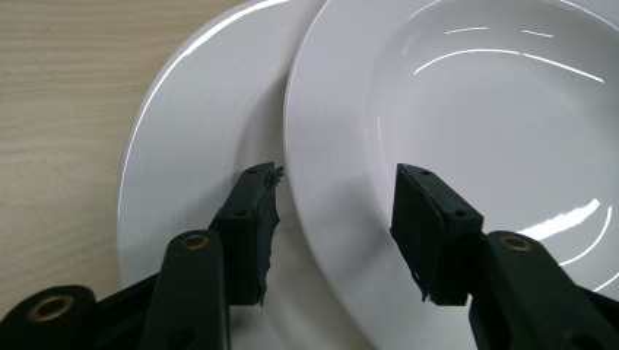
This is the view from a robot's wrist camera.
As far as I can tell, the surface at (510, 25) is 0.16 m from the camera.
The surface at (330, 136) and the surface at (497, 19) are 0.13 m apart.
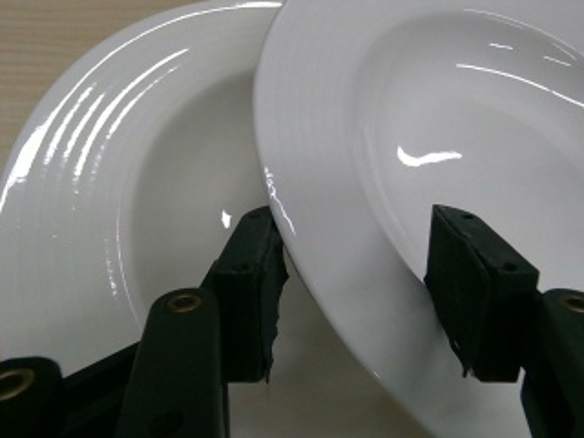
As far as I can tell, the surface at (539, 75) is 0.17 m from the camera.
The surface at (161, 278) and the surface at (579, 48) are 0.20 m apart.
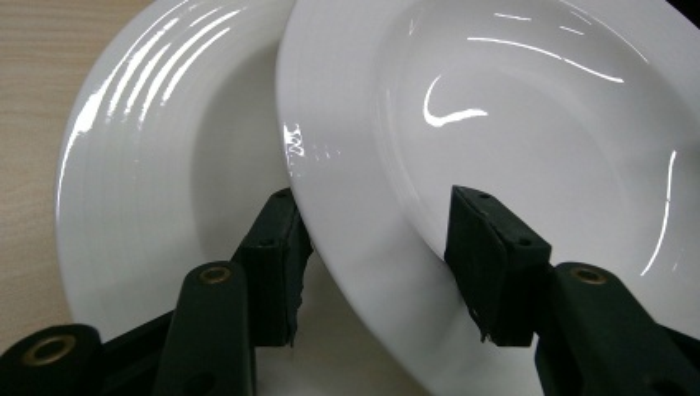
As far as I can tell, the surface at (213, 84) is 0.12 m from the camera.
The surface at (167, 71) and the surface at (4, 121) are 0.07 m apart.
